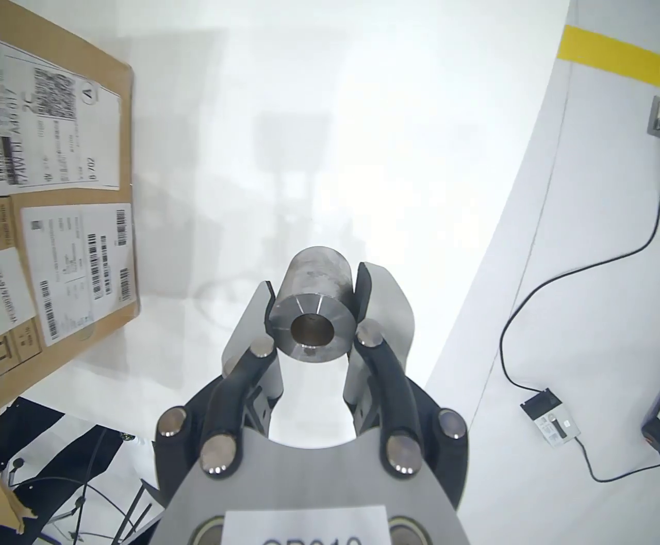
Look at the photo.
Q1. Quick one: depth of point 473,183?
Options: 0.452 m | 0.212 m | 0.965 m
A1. 0.212 m

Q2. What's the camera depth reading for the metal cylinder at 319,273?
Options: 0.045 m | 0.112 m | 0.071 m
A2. 0.112 m

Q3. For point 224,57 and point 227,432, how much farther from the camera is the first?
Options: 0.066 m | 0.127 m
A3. 0.127 m

